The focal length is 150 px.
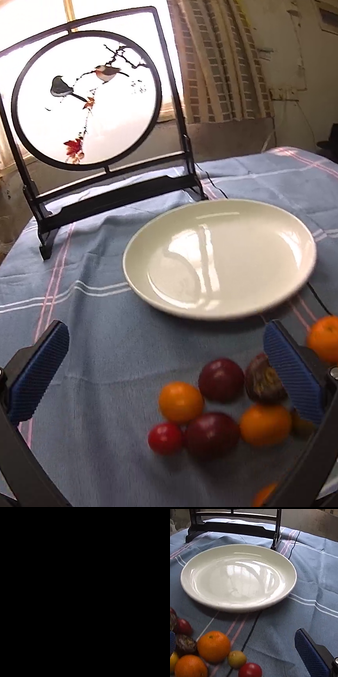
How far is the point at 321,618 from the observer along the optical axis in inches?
10.33

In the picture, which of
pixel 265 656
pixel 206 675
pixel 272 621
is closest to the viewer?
pixel 206 675

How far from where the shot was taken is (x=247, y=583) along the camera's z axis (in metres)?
0.32

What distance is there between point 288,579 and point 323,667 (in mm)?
256

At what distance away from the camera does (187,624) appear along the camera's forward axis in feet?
0.69

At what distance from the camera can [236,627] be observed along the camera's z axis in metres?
0.24

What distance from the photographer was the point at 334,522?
2.978 ft

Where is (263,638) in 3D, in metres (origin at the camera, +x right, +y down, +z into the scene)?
(0.016, 0.071, 0.222)

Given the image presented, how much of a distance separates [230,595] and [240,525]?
32.6cm

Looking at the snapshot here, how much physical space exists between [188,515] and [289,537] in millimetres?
1221

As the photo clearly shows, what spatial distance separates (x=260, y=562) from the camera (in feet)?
1.28

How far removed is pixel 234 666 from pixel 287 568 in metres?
0.25

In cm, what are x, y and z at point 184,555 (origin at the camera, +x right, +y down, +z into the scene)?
(-20.7, -11.1, 39.7)

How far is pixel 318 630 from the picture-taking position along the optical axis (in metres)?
0.24

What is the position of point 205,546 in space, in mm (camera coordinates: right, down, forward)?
(-160, -155, 456)

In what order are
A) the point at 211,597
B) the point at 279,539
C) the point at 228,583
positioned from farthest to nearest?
the point at 279,539 → the point at 228,583 → the point at 211,597

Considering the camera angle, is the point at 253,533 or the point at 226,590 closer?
the point at 226,590

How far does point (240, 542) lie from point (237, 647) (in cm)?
40.4

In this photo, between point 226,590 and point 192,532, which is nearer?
point 226,590

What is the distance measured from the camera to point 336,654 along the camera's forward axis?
0.20m

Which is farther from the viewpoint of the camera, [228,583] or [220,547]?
[220,547]

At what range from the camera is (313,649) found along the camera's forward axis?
0.284 ft

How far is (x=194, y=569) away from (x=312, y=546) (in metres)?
0.45
